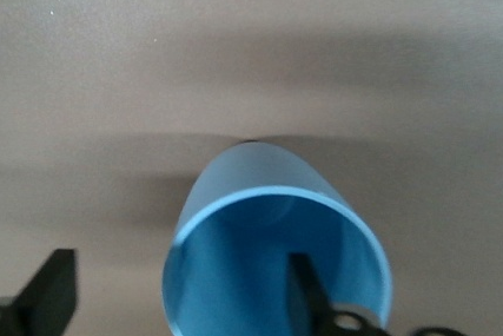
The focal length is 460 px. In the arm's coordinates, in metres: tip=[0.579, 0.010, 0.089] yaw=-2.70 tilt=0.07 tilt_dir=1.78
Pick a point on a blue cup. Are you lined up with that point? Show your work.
Blue cup: pixel (259, 205)
Going straight down, the gripper lands at: (181, 286)
Offset right in the picture: about 0.036 m
Offset up in the picture: about -0.003 m
Picture right, in the arm's axes = (cos(yaw), sin(yaw)) = (cos(-2.70), sin(-2.70)) = (-0.904, -0.427)
Picture up, in the arm's axes = (-sin(yaw), cos(yaw)) = (0.427, -0.904)
Move = offset right * picture right + offset up * picture up = 0.036 * (-0.904, -0.427) + (-0.003) * (0.427, -0.904) = (-0.034, -0.013) m
Target = tip + move = (0.579, 0.010) + (-0.034, -0.013) = (0.545, -0.003) m
Length of the move = sqrt((-0.034)^2 + (-0.013)^2) = 0.036 m
Lined up (within 0.02 m)? 0.036 >= 0.02, so no
